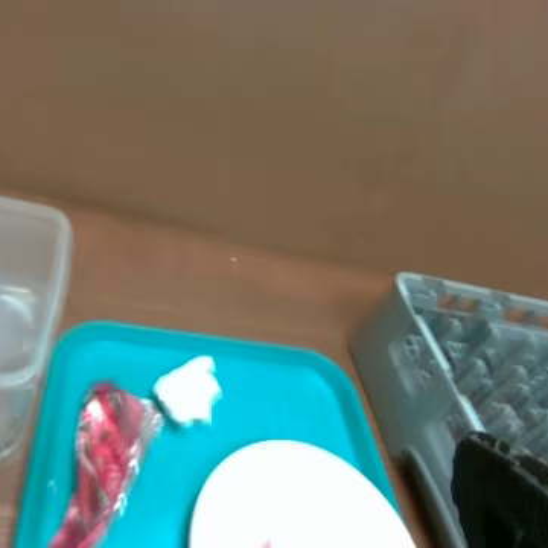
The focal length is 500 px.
Operator: In the real world, how wide is the white tissue?
Options: 216mm | 136mm | 86mm | 54mm
Robot: 54mm
